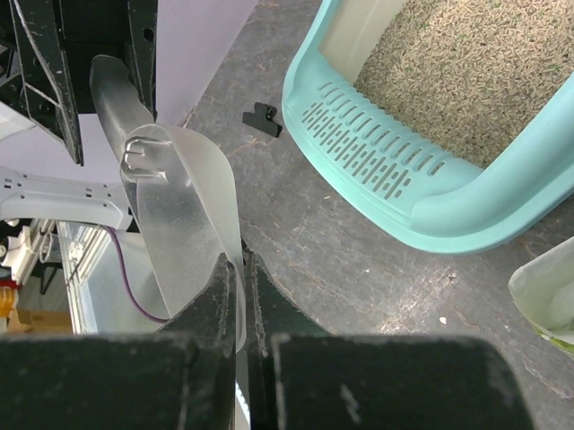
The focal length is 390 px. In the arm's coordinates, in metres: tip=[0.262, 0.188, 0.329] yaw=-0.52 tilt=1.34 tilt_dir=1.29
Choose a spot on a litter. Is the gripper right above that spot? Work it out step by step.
Litter: pixel (488, 63)
Spot straight below the gripper: (481, 315)
Gap right in the picture ≈ 0.061 m
Gap up in the picture ≈ 0.253 m
Picture right, in the arm's axes = (cos(yaw), sin(yaw)) = (cos(-0.52), sin(-0.52)) = (0.868, -0.497)
Picture up, in the arm's axes = (-sin(yaw), cos(yaw)) = (0.497, 0.868)
Move = gap right * picture right + gap up * picture up = 0.061 * (0.868, -0.497) + 0.253 * (0.497, 0.868) = (0.179, 0.189) m
New position = tip + move = (0.262, 0.188) + (0.179, 0.189) = (0.441, 0.377) m
Length of the move = sqrt(0.179^2 + 0.189^2) = 0.260 m
Lined up (within 0.02 m)? 0.260 >= 0.02, so no
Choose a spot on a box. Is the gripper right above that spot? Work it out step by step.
Box: pixel (444, 210)
Spot straight below the gripper: (481, 315)
Gap right in the picture ≈ 0.019 m (measured parallel to the ground, though from here the point appears left of the landing spot)
Gap up in the picture ≈ 0.069 m
Picture right, in the arm's axes = (cos(yaw), sin(yaw)) = (cos(-0.52), sin(-0.52)) = (0.868, -0.497)
Picture up, in the arm's axes = (-sin(yaw), cos(yaw)) = (0.497, 0.868)
Move = gap right * picture right + gap up * picture up = 0.019 * (0.868, -0.497) + 0.069 * (0.497, 0.868) = (0.051, 0.050) m
New position = tip + move = (0.262, 0.188) + (0.051, 0.050) = (0.313, 0.238) m
Length of the move = sqrt(0.051^2 + 0.050^2) = 0.071 m
Lined up (within 0.02 m)? 0.071 >= 0.02, so no
